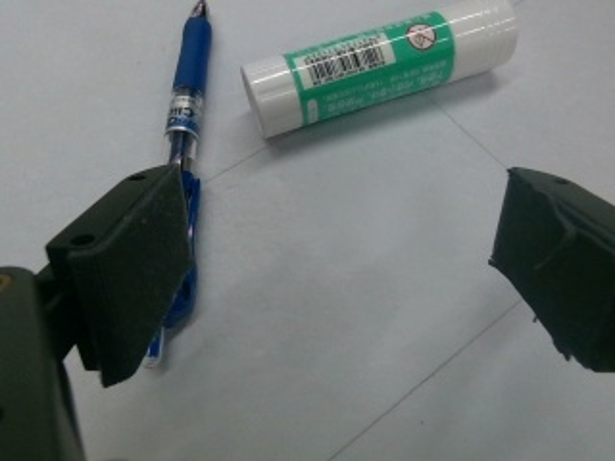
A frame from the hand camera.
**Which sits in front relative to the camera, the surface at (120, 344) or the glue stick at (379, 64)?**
The surface at (120, 344) is closer to the camera.

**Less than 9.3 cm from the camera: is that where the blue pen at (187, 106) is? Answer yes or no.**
No.

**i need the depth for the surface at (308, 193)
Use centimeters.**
Roughly 14.2 cm.

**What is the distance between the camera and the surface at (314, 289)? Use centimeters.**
Approximately 12.7 cm.

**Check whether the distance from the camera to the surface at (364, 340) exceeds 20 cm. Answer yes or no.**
No.

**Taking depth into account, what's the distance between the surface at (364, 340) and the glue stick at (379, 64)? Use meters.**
approx 0.089 m

